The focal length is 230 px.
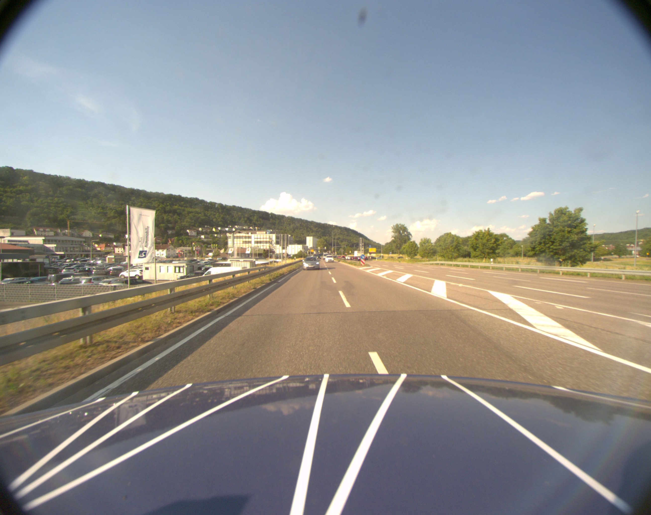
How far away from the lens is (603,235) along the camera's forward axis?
98.5 feet

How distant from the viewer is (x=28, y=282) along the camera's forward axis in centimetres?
2230

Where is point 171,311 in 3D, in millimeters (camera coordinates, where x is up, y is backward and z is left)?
(-1150, -5129, 3474)

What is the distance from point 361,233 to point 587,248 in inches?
1234

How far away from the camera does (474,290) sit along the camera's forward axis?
339 inches

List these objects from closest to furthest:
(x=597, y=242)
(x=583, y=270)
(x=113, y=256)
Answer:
(x=583, y=270), (x=597, y=242), (x=113, y=256)

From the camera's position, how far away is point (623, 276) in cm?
1514

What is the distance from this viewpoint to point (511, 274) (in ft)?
53.0

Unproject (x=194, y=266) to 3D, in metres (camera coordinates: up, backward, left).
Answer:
(-1.05, -37.49, 21.79)

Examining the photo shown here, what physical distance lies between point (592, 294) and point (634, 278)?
11.7 metres

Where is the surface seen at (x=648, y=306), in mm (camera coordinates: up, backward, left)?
(-1311, -6516, -9172)

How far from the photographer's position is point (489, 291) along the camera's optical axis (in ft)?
27.6

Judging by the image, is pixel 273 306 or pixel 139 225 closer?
pixel 273 306

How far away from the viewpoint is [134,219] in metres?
16.0

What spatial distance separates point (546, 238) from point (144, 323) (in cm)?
5110

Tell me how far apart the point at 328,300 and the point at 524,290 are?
759 centimetres

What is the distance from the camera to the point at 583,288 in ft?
32.0

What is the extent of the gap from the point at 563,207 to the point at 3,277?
234 feet

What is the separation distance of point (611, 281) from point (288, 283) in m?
18.7

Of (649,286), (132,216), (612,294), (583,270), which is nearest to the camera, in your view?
(612,294)

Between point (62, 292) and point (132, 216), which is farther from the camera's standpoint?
point (62, 292)

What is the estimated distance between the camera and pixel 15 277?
26.5m
